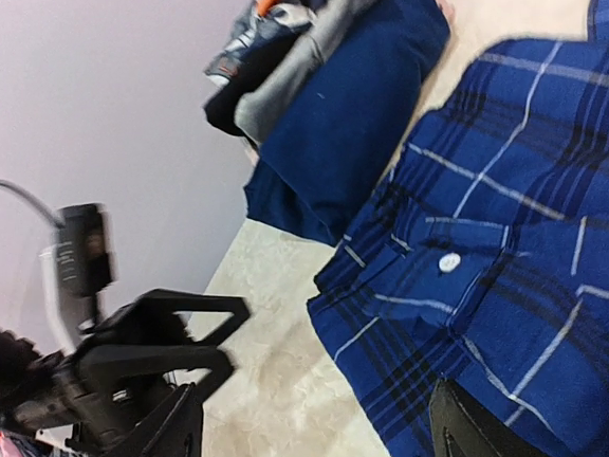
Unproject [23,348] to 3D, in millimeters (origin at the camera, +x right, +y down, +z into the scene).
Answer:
(-194, 84, 187)

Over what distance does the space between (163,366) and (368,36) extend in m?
0.310

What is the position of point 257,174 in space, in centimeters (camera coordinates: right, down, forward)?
(-4.9, -5.6, 36.7)

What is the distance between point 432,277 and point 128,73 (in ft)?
1.487

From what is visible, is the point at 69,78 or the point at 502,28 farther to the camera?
the point at 69,78

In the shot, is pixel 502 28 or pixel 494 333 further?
pixel 502 28

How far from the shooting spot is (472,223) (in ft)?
0.714

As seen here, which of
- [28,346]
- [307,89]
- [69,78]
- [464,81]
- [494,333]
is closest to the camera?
[494,333]

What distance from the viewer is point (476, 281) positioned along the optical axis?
18.8 cm

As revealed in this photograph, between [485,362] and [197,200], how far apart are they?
47.3 centimetres

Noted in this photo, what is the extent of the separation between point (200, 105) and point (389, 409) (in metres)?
0.455

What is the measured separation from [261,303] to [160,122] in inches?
11.41

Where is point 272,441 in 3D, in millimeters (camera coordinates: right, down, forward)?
(-32, 206, 308)

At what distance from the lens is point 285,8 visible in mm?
300

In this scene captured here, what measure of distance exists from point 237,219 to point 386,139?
32.7cm

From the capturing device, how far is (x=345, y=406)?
26.5cm

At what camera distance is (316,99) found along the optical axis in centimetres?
31.9

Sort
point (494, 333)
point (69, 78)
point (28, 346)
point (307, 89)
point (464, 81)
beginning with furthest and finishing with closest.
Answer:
point (69, 78) → point (307, 89) → point (464, 81) → point (28, 346) → point (494, 333)

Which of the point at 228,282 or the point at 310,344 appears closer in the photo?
the point at 310,344

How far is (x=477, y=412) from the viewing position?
0.071 metres

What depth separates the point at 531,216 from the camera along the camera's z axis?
20.2 cm

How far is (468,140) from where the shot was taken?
263 millimetres

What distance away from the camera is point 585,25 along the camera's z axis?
0.671 ft
